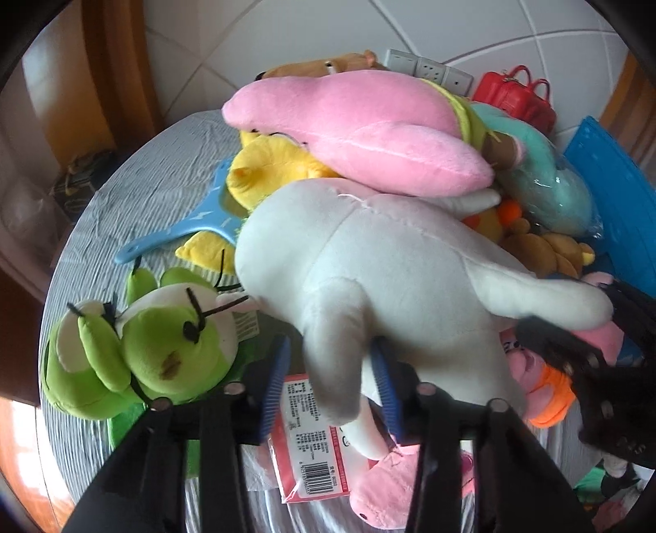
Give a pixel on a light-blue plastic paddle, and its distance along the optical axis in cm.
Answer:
(180, 229), 28.4 cm

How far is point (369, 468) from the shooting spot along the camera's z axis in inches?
6.06

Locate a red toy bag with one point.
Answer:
(516, 94)

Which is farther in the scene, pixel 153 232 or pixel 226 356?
pixel 153 232

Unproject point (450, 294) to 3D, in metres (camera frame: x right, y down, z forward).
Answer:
(0.060, 0.008, 0.112)

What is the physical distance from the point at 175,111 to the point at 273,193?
66.6 cm

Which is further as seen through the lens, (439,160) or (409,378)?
(439,160)

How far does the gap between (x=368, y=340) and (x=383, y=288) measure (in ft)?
0.085

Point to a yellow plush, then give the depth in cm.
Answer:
[266,164], 23.5 cm

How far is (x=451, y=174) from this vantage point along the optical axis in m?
0.124

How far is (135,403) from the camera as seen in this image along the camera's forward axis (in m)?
0.139

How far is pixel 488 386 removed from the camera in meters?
0.098

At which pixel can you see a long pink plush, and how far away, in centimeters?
(361,127), 14.4 centimeters

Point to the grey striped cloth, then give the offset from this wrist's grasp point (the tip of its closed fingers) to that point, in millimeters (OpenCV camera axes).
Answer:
[135,205], offset (-321, -155, 188)

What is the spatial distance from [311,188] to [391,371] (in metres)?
0.130

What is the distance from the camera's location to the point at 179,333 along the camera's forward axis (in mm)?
128

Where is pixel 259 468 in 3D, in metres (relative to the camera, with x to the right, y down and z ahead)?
(-0.062, 0.173, 0.175)

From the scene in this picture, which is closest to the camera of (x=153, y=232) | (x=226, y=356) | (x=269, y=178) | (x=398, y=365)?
(x=398, y=365)

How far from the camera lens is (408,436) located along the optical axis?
6.5 centimetres

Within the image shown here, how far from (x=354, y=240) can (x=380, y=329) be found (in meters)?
0.053

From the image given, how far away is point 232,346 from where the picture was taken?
18.2 cm

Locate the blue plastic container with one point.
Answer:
(615, 188)

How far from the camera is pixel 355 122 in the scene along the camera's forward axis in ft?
0.474
